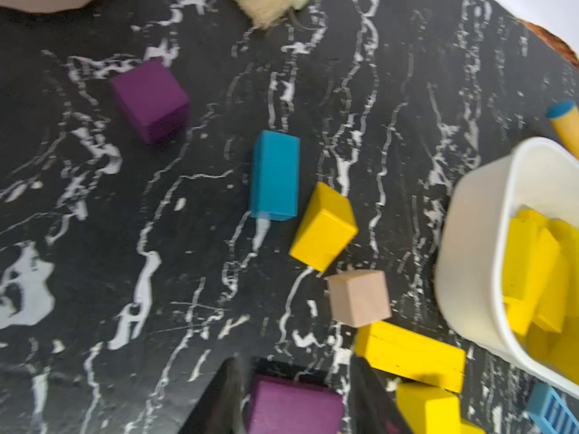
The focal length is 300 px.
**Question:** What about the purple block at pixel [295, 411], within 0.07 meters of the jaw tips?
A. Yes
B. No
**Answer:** B. No

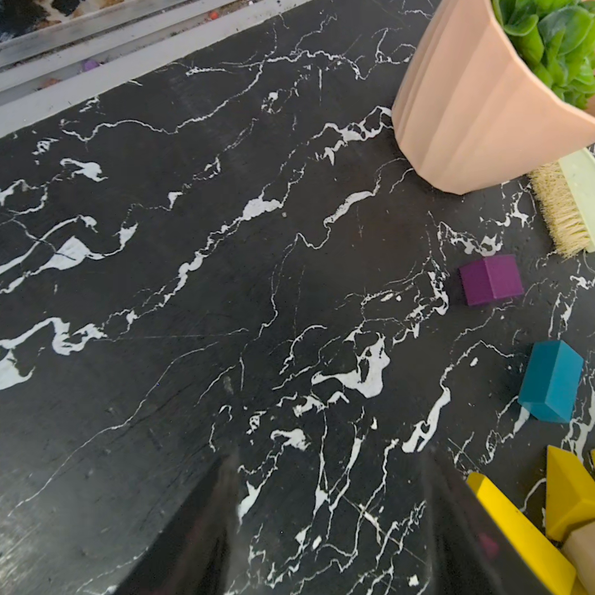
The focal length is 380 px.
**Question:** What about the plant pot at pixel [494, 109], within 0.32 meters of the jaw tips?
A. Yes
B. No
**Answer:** A. Yes

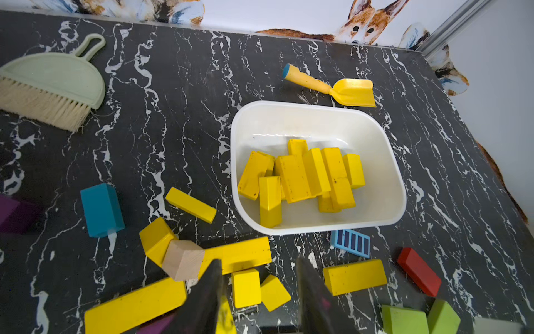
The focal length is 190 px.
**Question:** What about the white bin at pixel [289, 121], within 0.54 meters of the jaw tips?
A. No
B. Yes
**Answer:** B. Yes

